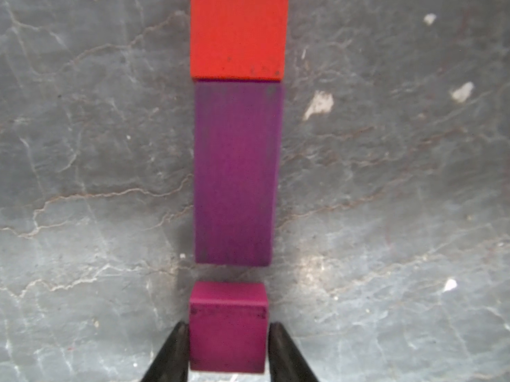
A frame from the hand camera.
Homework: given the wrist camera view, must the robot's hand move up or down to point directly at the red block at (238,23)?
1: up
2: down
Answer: 1
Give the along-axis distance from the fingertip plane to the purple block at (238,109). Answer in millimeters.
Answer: 16 mm.
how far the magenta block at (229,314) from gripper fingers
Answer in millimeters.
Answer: 14 mm.
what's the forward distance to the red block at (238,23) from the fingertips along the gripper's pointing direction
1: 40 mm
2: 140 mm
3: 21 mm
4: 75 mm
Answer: 3
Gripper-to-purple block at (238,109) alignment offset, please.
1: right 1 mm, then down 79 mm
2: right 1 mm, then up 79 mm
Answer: 2
